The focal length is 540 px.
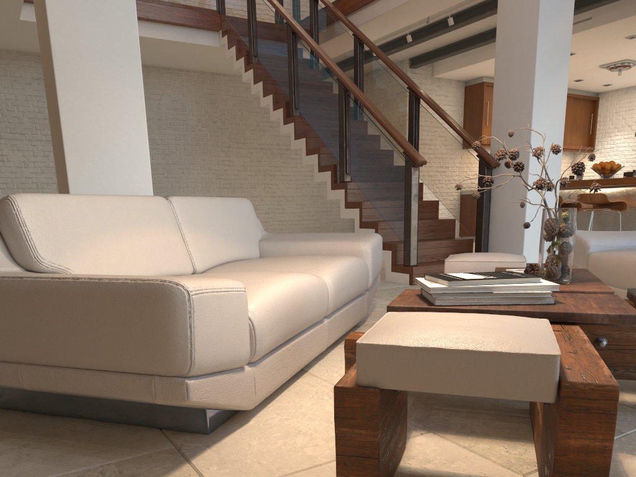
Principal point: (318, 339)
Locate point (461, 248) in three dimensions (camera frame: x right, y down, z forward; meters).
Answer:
(1.41, -0.89, 5.32)

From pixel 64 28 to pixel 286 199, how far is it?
7.34 m

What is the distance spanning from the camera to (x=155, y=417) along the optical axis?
1.75 m

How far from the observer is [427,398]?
198 centimetres

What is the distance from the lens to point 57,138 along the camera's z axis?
2.98m

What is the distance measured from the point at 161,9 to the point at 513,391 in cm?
765

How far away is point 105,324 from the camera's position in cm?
141

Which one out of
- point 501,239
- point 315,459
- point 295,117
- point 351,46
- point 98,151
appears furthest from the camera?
point 351,46

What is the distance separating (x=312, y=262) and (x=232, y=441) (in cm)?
120

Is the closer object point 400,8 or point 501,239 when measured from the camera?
point 501,239

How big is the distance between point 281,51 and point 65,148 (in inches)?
163

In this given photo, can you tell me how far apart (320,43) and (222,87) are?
8.39 ft

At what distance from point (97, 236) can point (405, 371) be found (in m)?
1.44

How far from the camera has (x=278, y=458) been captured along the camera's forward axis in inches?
60.1

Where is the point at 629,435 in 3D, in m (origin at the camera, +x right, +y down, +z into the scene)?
(0.93, 0.29, 1.63)

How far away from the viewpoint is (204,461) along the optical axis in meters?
1.52

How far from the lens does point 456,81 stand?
9.57 meters

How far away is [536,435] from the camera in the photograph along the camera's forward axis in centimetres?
149

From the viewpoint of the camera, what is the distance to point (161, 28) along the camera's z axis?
7.05 metres

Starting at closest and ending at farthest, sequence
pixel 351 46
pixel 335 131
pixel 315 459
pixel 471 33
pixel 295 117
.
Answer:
1. pixel 315 459
2. pixel 335 131
3. pixel 295 117
4. pixel 351 46
5. pixel 471 33

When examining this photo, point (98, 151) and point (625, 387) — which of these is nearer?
point (625, 387)

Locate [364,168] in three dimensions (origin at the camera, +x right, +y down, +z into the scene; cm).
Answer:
(45, -163, 517)

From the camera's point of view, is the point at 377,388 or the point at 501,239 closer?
the point at 377,388
